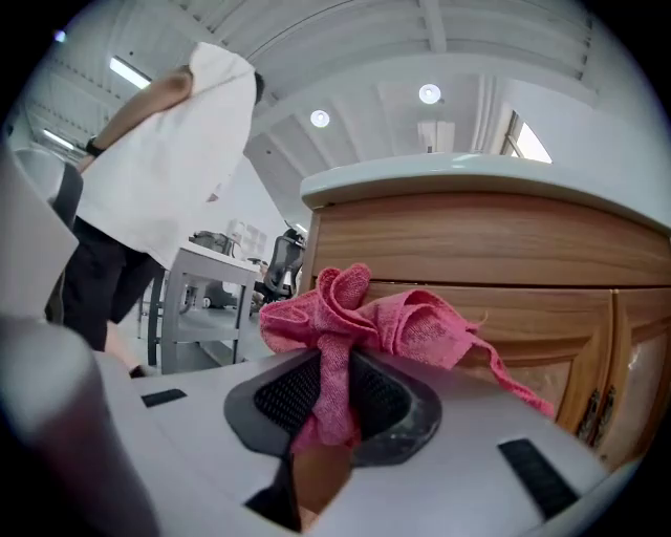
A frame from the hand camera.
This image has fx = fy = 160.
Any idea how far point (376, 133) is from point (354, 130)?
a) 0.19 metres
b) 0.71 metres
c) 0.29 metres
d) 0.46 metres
b)
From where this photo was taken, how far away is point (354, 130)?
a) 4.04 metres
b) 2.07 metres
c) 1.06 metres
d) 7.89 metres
a)
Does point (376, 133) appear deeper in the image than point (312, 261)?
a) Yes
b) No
a)
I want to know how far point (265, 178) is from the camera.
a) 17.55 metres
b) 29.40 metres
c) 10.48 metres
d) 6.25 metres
d)
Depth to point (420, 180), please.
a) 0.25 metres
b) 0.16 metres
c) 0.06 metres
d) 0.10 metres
d)
